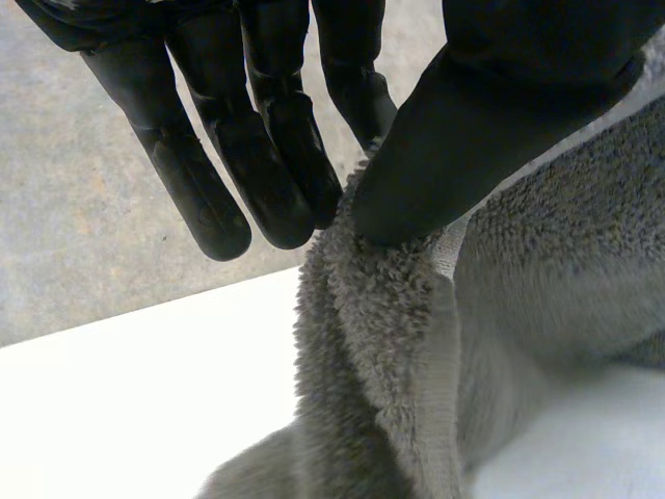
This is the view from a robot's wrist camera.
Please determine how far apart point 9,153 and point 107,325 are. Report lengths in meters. 0.271 meters.
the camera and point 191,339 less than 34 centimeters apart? No.
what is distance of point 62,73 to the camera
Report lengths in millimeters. 554 millimeters.
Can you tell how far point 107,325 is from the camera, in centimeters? 59.7 centimeters.
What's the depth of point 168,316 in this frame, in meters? 0.593 meters.
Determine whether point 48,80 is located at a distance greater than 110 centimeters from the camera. No.
